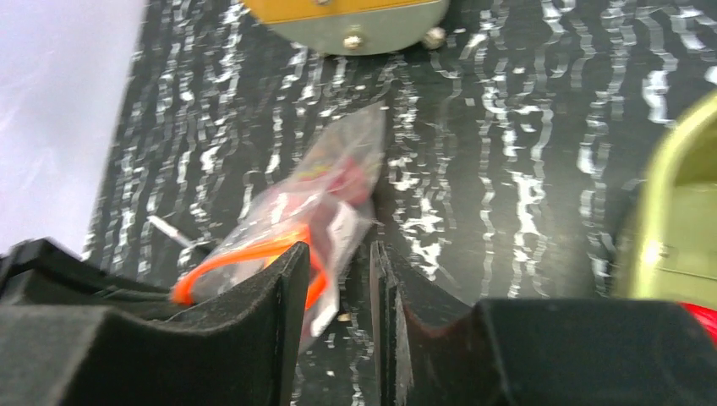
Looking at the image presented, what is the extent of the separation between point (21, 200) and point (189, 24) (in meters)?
0.403

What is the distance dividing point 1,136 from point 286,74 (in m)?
0.454

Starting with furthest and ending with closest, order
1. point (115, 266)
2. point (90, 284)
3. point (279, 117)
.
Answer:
point (115, 266)
point (279, 117)
point (90, 284)

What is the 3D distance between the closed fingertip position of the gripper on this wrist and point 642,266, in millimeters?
153

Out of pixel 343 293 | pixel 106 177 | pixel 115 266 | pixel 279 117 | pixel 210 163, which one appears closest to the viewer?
pixel 343 293

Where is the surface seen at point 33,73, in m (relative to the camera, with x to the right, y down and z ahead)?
(-0.530, -0.217, 0.591)

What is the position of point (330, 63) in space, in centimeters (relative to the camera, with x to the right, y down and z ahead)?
(-3.9, -19.5, 50.0)

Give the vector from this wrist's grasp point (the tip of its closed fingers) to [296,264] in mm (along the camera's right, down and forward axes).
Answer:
(-14, 4, -17)

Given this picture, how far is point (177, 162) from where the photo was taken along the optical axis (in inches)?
22.96

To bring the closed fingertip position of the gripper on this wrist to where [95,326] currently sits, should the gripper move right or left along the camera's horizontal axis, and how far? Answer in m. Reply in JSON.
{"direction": "left", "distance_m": 0.019}

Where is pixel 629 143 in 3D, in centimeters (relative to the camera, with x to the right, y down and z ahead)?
(25.0, -5.8, 33.5)

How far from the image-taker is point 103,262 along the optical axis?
1.990 feet

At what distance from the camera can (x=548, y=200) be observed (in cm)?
35.2

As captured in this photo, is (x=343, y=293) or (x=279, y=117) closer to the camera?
(x=343, y=293)

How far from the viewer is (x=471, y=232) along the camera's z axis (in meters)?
0.376

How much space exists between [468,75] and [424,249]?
0.666 feet

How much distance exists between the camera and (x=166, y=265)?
0.544 m

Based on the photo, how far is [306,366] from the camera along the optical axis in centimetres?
41.7

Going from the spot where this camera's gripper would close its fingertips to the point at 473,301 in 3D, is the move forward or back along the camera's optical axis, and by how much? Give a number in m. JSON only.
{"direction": "forward", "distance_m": 0.211}

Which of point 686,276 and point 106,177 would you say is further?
point 106,177

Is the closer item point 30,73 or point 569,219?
point 569,219

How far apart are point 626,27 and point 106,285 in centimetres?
49.9

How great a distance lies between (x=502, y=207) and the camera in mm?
368

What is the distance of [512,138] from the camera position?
0.379 metres

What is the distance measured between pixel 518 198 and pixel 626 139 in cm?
10.8

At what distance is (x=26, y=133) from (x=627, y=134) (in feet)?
2.715

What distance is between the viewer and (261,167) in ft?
1.673
